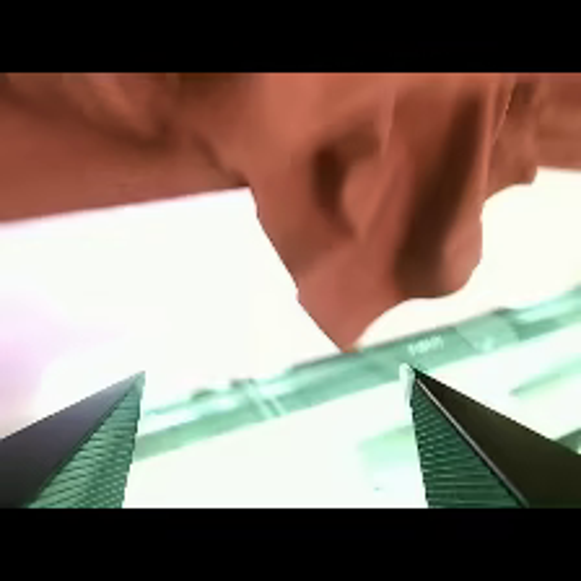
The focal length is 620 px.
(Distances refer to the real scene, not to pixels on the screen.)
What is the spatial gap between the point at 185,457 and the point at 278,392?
68mm

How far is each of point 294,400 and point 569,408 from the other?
307mm

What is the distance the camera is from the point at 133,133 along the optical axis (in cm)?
25.0

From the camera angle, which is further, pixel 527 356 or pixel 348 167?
pixel 527 356

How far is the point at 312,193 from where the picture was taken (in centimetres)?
31.2

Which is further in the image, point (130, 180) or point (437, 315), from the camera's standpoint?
point (437, 315)

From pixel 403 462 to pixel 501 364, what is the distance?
4.42 inches

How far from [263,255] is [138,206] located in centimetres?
7.5

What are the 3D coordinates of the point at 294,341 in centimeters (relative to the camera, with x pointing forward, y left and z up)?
(37.0, -1.4, -2.4)

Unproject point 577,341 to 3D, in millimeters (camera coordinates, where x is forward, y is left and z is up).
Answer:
(519, -256, -34)

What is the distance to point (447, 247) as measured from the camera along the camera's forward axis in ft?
1.228

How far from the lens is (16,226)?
0.254 metres

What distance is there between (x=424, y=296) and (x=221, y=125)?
201 mm

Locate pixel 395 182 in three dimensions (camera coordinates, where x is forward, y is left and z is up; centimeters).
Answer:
(34.4, -6.9, 6.5)

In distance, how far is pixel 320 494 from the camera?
0.417m

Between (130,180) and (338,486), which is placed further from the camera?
(338,486)

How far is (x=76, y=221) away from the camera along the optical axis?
26.5 cm

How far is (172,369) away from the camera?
337 millimetres

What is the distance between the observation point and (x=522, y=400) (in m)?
0.520

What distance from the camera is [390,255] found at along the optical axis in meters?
0.371

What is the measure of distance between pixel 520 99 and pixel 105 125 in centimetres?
23.4
